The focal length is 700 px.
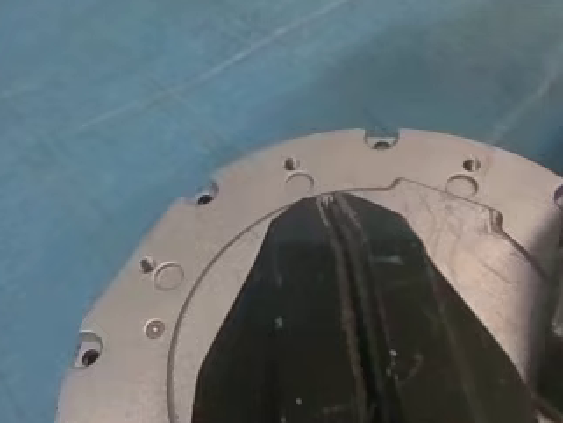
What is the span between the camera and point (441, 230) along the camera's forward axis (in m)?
0.115

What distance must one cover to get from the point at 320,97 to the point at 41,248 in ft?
0.277

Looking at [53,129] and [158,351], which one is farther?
[53,129]

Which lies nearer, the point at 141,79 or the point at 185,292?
the point at 185,292

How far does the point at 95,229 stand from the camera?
0.564ft

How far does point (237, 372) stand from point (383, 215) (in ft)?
0.097

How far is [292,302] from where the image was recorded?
0.233 ft

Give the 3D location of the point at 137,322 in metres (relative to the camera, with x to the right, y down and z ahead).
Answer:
(-0.024, 0.018, 0.114)

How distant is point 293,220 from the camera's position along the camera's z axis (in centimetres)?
8.7

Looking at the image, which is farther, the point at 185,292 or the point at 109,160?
the point at 109,160

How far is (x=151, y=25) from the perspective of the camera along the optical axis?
221 mm

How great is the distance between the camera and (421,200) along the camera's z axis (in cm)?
12.0

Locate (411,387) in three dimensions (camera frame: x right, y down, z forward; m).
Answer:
(0.011, 0.015, 0.062)

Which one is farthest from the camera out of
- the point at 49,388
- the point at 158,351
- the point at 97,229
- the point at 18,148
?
the point at 18,148

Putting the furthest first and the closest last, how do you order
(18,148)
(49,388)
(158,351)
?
(18,148), (49,388), (158,351)

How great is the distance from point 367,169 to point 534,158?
0.066 meters

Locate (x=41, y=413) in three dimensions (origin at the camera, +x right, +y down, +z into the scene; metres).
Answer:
(-0.050, 0.042, 0.144)

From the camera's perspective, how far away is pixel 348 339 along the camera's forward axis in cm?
6.7

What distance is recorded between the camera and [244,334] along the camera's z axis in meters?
0.071

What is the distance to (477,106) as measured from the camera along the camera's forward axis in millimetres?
183

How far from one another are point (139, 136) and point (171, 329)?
91 mm

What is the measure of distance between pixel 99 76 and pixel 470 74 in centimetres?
11.0

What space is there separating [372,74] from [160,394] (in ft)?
0.399
